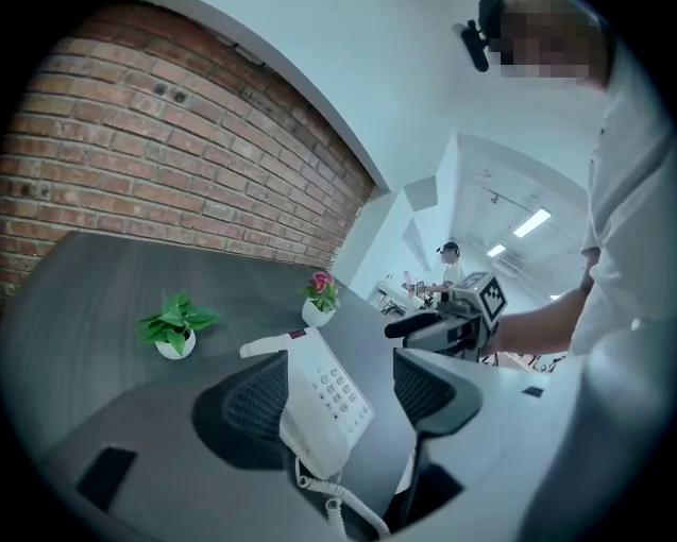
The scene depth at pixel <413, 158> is 86.2 centimetres.
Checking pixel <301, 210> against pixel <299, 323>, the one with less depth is pixel <299, 323>.
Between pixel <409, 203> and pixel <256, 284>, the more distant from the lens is pixel <409, 203>.
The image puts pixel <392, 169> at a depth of 83.0 centimetres.
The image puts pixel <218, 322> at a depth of 27.9 centimetres.
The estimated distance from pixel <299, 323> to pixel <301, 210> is 53.7 centimetres.
